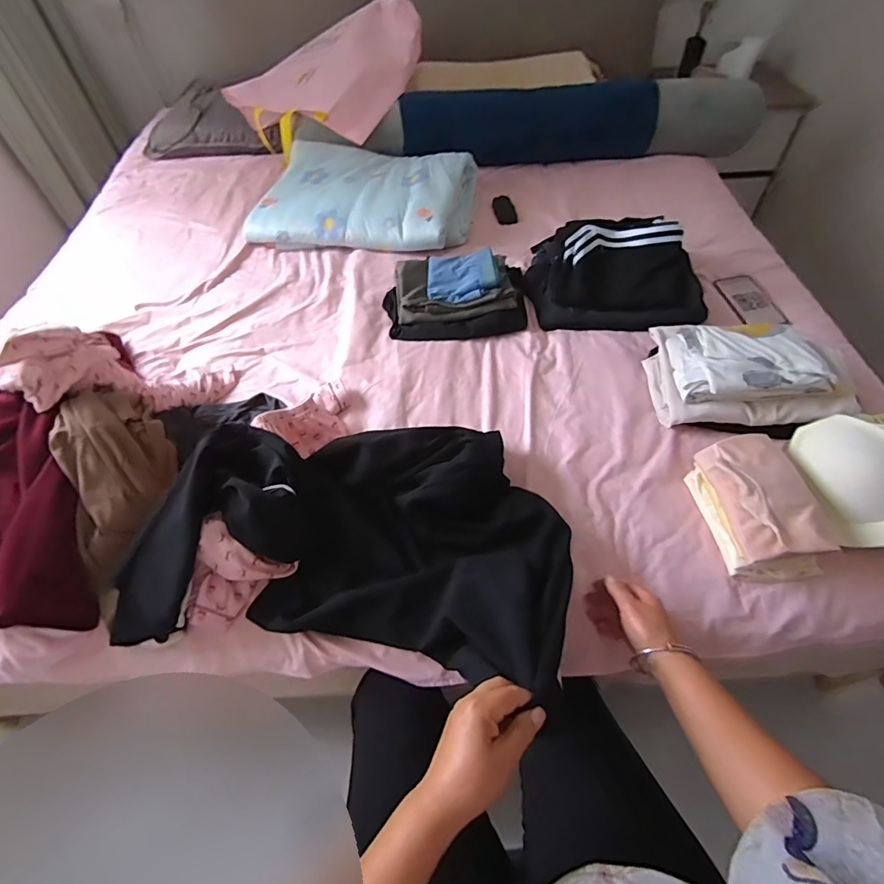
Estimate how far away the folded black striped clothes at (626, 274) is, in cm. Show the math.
Edge pixels: (523, 287), (699, 280)
True size ~ 35.4 cm
Size in pixels = sqrt((699 - 523)**2 + (287 - 280)**2) = 176 px
Focal length ~ 480 px
Distance = focal length * true size / size in pixels = 480 * 35.4 / 176 = 96.5 cm
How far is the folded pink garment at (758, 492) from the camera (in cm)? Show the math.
Edge pixels: (729, 437), (794, 555)
True size ~ 18.7 cm
Size in pixels = sqrt((794 - 729)**2 + (555 - 437)**2) = 135 px
Distance = focal length * true size / size in pixels = 480 * 18.7 / 135 = 66.5 cm
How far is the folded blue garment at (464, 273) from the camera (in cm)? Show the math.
Edge pixels: (427, 276), (502, 277)
True size ~ 15.2 cm
Size in pixels = sqrt((502 - 427)**2 + (277 - 276)**2) = 75 px
Distance = focal length * true size / size in pixels = 480 * 15.2 / 75 = 97.3 cm
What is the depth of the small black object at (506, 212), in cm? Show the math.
Edge pixels: (499, 195), (509, 225)
True size ~ 8.3 cm
Size in pixels = sqrt((509 - 499)**2 + (225 - 195)**2) = 32 px
Distance = focal length * true size / size in pixels = 480 * 8.3 / 32 = 124.5 cm
